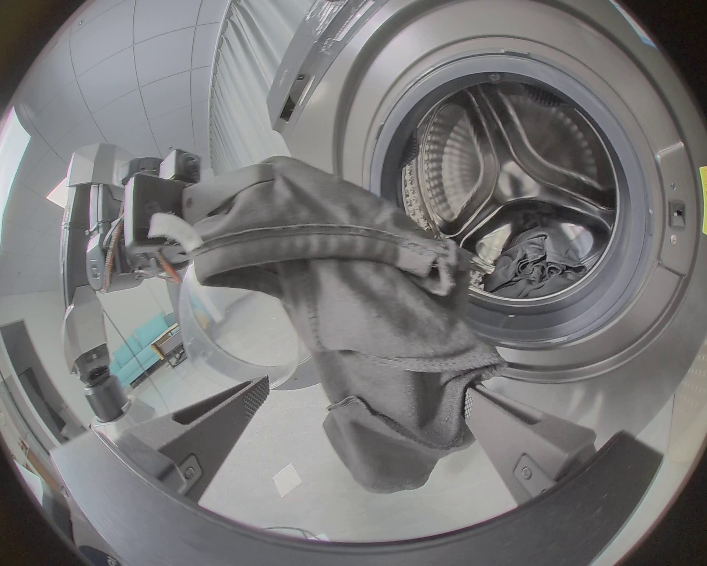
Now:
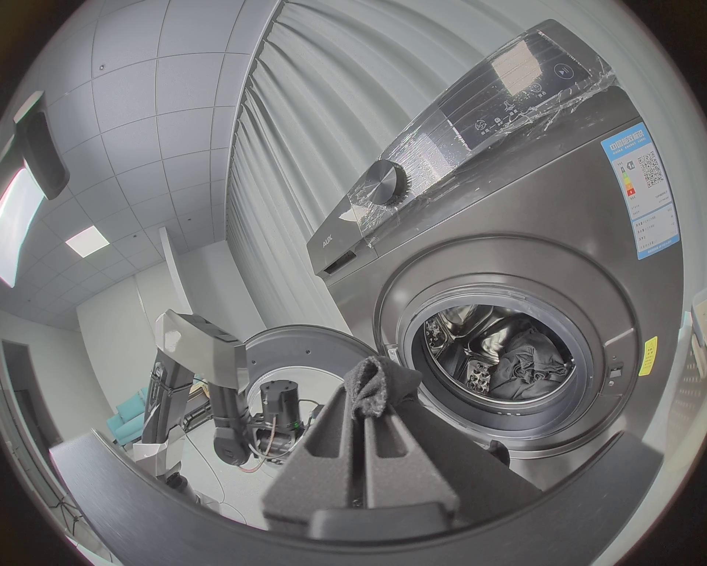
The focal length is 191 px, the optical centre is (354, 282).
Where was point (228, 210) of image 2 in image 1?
[211, 133]
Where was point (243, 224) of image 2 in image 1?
[226, 145]
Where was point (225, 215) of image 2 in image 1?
[208, 140]
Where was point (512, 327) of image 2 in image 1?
[513, 226]
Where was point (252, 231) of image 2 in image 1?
[235, 150]
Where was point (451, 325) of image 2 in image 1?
[440, 221]
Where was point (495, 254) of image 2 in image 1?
[475, 12]
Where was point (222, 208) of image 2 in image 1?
[205, 132]
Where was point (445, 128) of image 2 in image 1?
out of view
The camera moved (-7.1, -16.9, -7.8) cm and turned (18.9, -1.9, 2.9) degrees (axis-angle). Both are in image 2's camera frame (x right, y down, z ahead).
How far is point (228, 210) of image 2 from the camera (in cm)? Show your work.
Match in image 1: (211, 133)
Lens distortion: too large to triangulate
Depth ~ 305.1 cm
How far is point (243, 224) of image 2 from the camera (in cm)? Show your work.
Match in image 1: (226, 145)
Lens distortion: too large to triangulate
Depth ~ 256.7 cm
